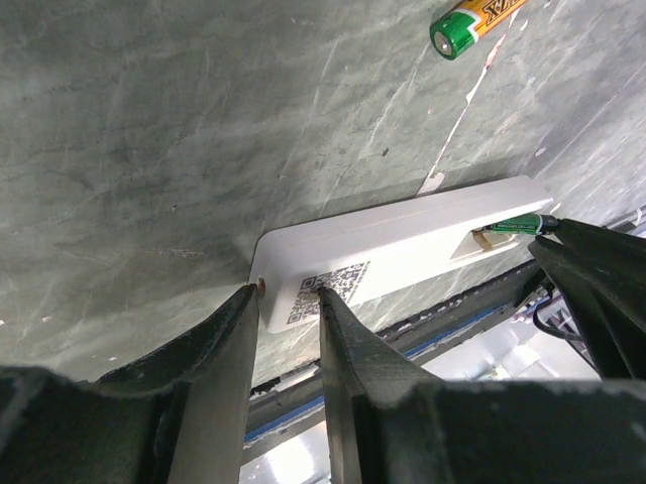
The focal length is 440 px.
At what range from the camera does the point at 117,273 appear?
117 mm

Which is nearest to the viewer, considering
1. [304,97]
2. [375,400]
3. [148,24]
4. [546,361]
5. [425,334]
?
[375,400]

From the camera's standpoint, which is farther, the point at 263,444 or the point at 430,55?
the point at 263,444

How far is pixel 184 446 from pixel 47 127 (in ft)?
0.21

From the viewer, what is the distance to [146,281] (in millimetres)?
127

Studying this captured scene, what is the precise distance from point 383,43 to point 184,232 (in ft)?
0.24

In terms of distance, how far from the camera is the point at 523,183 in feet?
0.68

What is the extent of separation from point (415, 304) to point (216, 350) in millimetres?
219

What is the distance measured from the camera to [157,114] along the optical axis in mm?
91

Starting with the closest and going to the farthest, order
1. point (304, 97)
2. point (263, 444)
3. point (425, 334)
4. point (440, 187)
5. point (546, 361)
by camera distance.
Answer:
1. point (304, 97)
2. point (440, 187)
3. point (263, 444)
4. point (425, 334)
5. point (546, 361)

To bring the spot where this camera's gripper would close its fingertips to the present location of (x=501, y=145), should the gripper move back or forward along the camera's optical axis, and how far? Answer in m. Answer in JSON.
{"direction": "forward", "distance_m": 0.044}

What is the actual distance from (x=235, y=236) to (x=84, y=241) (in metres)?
0.04

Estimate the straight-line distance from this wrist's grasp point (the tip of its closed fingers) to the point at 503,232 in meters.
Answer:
0.11

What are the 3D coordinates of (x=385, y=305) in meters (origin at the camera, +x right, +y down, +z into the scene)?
(0.036, 0.037, 0.258)

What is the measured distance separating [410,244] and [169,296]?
0.282ft

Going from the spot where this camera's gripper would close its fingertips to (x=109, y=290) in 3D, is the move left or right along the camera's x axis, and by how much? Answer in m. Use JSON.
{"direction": "left", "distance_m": 0.048}

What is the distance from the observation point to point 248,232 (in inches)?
5.40

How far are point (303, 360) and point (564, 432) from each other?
22.6cm

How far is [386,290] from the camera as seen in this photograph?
0.588 ft

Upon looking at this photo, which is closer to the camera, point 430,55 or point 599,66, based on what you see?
point 430,55

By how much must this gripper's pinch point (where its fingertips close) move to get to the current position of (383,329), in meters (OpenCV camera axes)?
(0.051, 0.039, 0.141)

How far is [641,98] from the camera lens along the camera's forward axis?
0.25 meters

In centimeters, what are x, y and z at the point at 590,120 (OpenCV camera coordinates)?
(13.9, -6.3, 23.1)

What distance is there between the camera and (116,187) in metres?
0.10

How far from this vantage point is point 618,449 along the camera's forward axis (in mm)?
31

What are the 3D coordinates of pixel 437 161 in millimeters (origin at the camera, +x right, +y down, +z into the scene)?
(44, -31, 172)
